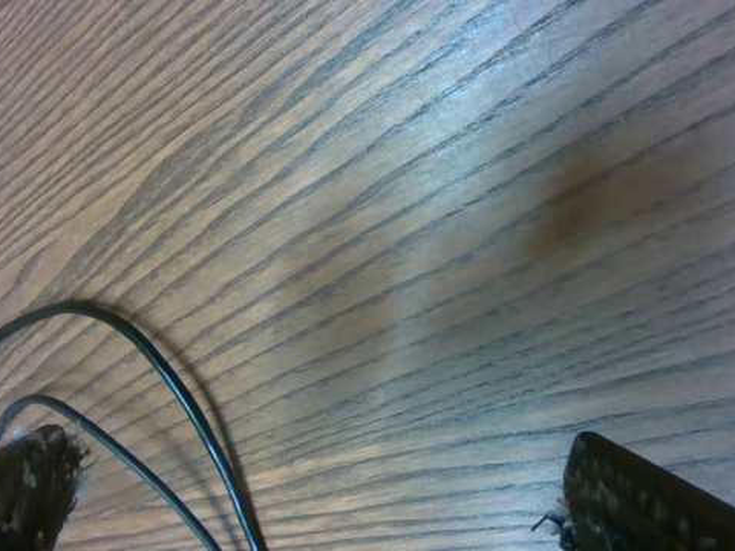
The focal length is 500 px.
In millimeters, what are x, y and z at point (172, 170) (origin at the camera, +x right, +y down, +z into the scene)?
(-68, -37, 168)

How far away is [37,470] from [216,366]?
0.106 m

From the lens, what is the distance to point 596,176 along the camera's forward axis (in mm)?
131

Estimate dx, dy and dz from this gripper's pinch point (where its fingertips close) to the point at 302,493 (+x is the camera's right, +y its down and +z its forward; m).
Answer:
(-0.017, 0.048, 0.091)

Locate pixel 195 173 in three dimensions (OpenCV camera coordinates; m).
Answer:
(-0.059, -0.035, 0.165)

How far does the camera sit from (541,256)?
0.140 metres

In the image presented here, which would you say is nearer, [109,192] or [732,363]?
[732,363]

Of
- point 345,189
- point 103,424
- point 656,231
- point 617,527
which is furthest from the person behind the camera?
point 103,424

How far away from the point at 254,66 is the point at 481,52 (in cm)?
6.7

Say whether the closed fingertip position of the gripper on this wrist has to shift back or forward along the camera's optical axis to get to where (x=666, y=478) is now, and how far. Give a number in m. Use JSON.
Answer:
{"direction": "back", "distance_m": 0.018}

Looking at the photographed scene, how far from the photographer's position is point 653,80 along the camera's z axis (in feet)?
0.401

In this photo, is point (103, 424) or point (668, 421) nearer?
point (668, 421)

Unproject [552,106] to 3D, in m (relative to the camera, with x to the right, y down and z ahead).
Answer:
(0.047, -0.043, 0.130)

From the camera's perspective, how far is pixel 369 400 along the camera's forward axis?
0.167 metres

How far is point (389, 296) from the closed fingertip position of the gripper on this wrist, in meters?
0.069

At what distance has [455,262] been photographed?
0.147 meters

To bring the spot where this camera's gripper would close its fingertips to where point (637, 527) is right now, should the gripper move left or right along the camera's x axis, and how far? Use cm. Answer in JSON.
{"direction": "right", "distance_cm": 4.9}

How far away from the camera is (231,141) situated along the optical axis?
0.518 ft

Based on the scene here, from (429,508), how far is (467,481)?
1.9 centimetres

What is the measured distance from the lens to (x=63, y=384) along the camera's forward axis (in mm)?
212

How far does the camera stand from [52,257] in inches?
7.68

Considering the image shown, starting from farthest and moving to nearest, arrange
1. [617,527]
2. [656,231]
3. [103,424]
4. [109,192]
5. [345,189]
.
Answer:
[103,424] > [109,192] > [345,189] > [656,231] > [617,527]

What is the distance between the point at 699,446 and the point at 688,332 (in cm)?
3.3

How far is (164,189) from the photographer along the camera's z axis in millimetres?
170

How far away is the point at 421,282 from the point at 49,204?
5.95 inches

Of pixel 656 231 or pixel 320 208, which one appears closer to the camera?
pixel 656 231

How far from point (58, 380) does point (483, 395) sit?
0.602ft
